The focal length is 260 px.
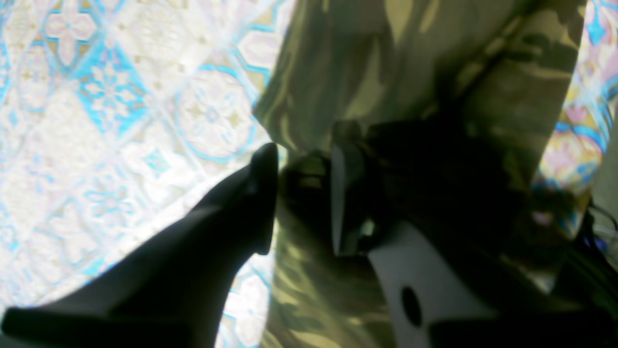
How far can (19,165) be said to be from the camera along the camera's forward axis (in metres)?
0.294

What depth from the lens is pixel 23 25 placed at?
0.809 feet
